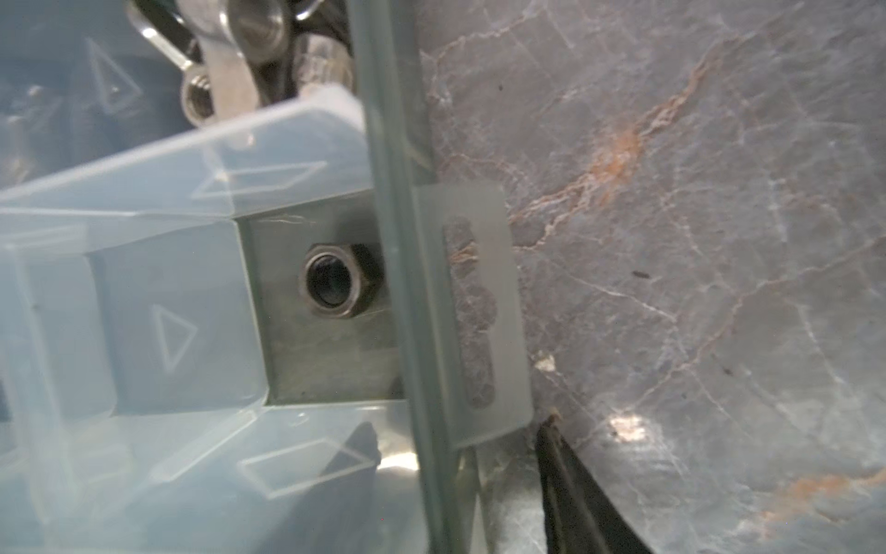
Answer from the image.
Q1. Tell me the sideways offset of the black hex nut @ (336, 280) relative to the end effector. Use centimeters. Count left as positive.
A1. 3.7

Q2. Along the approach axis, how far is the black hex nut @ (336, 280) ahead of the jaws in centimeters?
A2. 2.8

Q3. vertical gripper-frame offset to the black hex nut @ (336, 280) in centimeters? Count down as positive.
A3. -3.7

